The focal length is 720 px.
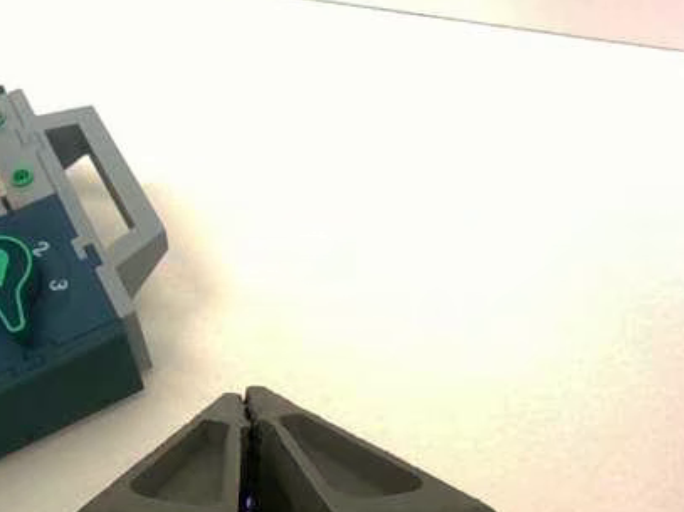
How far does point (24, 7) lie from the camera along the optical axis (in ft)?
2.048

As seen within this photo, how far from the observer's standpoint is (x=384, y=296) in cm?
49.0

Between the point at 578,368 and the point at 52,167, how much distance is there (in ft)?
1.144

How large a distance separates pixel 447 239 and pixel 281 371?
155 millimetres

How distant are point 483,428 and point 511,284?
4.18 inches

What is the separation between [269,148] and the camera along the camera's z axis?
55.3 centimetres

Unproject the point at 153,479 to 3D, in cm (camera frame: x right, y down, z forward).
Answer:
(-2.5, 2.9, 9.0)

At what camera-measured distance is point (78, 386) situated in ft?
1.230

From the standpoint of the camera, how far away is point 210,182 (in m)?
0.530

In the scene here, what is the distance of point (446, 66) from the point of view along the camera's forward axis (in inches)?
24.38

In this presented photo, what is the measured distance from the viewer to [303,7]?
0.649 metres

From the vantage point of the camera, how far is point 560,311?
49.7cm

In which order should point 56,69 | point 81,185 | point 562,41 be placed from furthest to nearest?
1. point 562,41
2. point 56,69
3. point 81,185

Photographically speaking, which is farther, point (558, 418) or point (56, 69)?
point (56, 69)

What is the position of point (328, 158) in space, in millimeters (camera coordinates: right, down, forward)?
(-13, -73, 552)

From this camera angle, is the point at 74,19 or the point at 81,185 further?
the point at 74,19

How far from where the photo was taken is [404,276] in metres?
0.501

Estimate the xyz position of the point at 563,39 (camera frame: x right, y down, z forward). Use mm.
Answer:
(179, -180, 648)

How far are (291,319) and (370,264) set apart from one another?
0.228 feet

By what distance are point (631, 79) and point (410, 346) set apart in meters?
0.309

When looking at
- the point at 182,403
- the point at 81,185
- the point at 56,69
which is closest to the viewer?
the point at 182,403

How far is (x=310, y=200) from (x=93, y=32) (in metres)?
0.264

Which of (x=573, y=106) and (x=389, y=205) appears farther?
(x=573, y=106)
